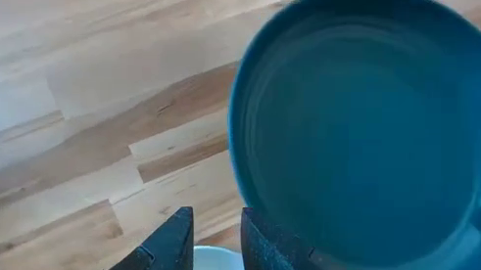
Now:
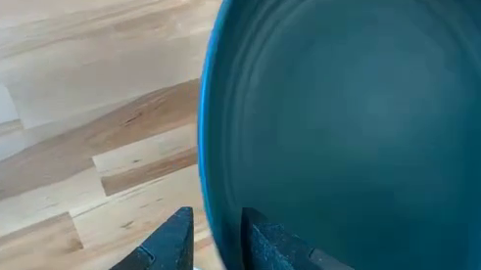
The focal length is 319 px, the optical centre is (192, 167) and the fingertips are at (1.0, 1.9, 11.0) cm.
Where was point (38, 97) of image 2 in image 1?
[77, 89]
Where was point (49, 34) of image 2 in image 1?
[84, 28]
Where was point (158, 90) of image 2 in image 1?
[190, 77]
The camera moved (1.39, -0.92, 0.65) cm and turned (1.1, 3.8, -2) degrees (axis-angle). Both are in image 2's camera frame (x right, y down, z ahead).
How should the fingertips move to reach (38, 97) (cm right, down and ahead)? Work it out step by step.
Match in image 1: (77, 89)
Lens distortion: small
Corrected for the turn = (77, 89) rotated by (-1.1, -3.8, 2) degrees = (56, 89)
Disparity in x = 56 - 38 = 18 px
Pixels from centre = 56 - 192 = -136 px
Depth = (focal length * move right - pixels from centre * move ahead) / disparity = (319 * 1.39 - (-136) * 0.65) / 18 = (443.41 - (-88.4)) / 18 = 531.81 / 18 = 29.5 cm
Right of the camera = (x - centre x) * depth / focal length = (38 - 192) * 29.5 / 319 = -14.2 cm
Down from the camera = (y - centre y) * depth / focal length = (97 - 167) * 29.5 / 319 = -6.5 cm
From the fingertips = (right, down, depth) - fingertips = (-14.2, -6.5, 29.5) - (1.0, 1.9, 11.0) = (-15.2, -8.4, 18.5) cm
Would closing now pinch that exact spot? no
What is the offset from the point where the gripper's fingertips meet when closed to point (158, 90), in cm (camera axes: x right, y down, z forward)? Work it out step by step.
Match in image 1: (190, 77)
Lens distortion: small
Corrected for the turn = (190, 77) rotated by (-1.1, -3.8, 2) degrees = (172, 83)
Disparity in x = 172 - 158 = 14 px
Pixels from centre = 172 - 192 = -20 px
Depth = (focal length * move right - pixels from centre * move ahead) / disparity = (319 * 1.39 - (-20) * 0.65) / 14 = (443.41 - (-13)) / 14 = 456.41 / 14 = 32.6 cm
Right of the camera = (x - centre x) * depth / focal length = (158 - 192) * 32.6 / 319 = -3.5 cm
Down from the camera = (y - centre y) * depth / focal length = (90 - 167) * 32.6 / 319 = -7.9 cm
From the fingertips = (right, down, depth) - fingertips = (-3.5, -7.9, 32.6) - (1.0, 1.9, 11.0) = (-4.5, -9.8, 21.6) cm
Would closing now pinch that exact spot? no
